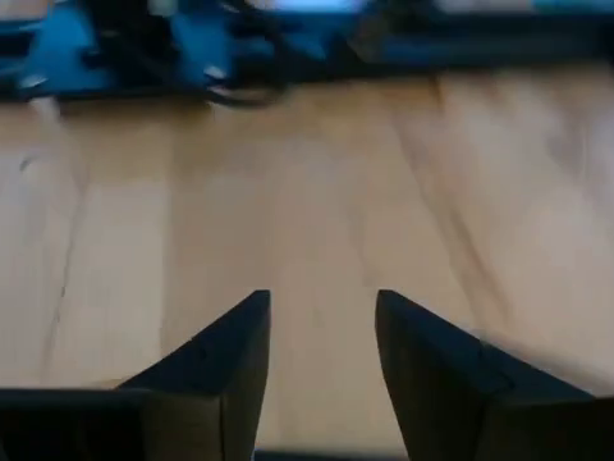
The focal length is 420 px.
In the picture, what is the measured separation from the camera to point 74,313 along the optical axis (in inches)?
7.31

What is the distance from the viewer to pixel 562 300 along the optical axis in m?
0.201

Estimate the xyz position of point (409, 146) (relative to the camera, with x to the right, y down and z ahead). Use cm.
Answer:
(6.4, -5.3, 26.4)

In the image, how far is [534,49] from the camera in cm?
31.7

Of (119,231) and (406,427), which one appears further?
(119,231)

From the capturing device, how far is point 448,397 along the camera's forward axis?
69 millimetres

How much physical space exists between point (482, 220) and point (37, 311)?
22.9cm

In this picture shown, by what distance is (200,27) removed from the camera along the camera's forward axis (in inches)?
11.37

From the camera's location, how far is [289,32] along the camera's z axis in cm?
29.4

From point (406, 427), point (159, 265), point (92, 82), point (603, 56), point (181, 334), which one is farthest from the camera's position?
point (603, 56)

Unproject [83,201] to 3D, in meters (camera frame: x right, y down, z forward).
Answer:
(-0.126, -0.016, 0.227)

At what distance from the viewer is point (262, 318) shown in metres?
0.085

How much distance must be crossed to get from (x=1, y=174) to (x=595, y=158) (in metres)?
0.361

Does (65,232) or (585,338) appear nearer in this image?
(585,338)

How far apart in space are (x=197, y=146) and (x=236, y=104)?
0.047 m

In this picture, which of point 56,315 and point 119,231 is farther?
point 119,231

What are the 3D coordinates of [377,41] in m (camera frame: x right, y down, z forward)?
(0.051, -0.137, 0.303)

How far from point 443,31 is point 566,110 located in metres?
0.105

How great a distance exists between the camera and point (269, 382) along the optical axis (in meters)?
0.171

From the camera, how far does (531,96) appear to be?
11.83 inches

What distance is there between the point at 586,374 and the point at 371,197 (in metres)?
0.128

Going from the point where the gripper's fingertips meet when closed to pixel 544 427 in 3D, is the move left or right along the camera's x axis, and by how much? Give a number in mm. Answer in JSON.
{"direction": "right", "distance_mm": 22}

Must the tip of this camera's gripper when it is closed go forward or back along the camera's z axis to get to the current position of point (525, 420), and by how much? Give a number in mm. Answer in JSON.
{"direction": "back", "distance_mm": 59}

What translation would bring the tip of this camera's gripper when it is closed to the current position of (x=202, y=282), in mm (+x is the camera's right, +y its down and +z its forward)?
(-56, 5, 88)

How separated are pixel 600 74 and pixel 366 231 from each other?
0.245 meters

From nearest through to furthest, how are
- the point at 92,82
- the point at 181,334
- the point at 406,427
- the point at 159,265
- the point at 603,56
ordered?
the point at 406,427 < the point at 181,334 < the point at 159,265 < the point at 92,82 < the point at 603,56

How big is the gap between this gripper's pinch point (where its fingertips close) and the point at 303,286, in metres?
0.090
